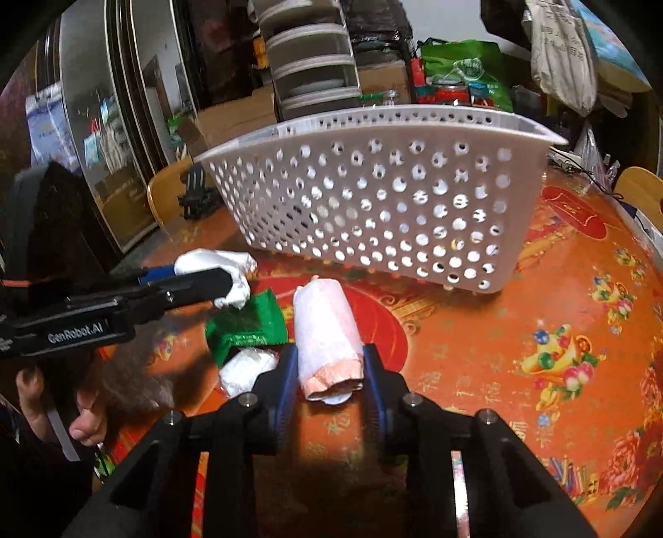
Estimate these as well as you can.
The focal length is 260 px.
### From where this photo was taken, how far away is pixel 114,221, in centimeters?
75.1

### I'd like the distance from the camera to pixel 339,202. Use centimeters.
16.4

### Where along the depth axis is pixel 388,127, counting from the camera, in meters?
0.108

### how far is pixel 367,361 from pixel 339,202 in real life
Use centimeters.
10.6

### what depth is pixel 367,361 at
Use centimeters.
10.6

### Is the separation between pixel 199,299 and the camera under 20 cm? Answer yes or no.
yes

